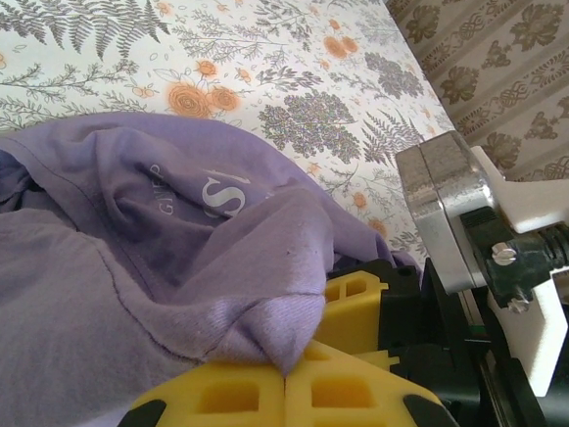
Length of the straight line joining the surface at (137,13) and the surface at (484,92)? Report lengths in inches. A rough figure will do. Leave out the unit.
Answer: 22
What is the distance between the camera and the cloth seen at (283,337)? Report lengths in inches. A rough figure will do. Leave out the unit.
Answer: 3
The surface at (435,118) vs the surface at (155,288), which is nearer the lens?
Answer: surface at (155,288)
When you look at this photo, can you tell me which of the two, the surface at (194,344) or the surface at (355,246), is positioned farther away from the camera that took it?
Answer: surface at (355,246)
Compared with the surface at (137,13), is the surface at (484,92) farther from the camera? (yes/no)
Answer: yes
Based on this photo, what's the distance between the cloth seen at (283,337) and the surface at (37,222)? Report lengths in inches. A rough figure will do. Leave out the unit.
Answer: 7
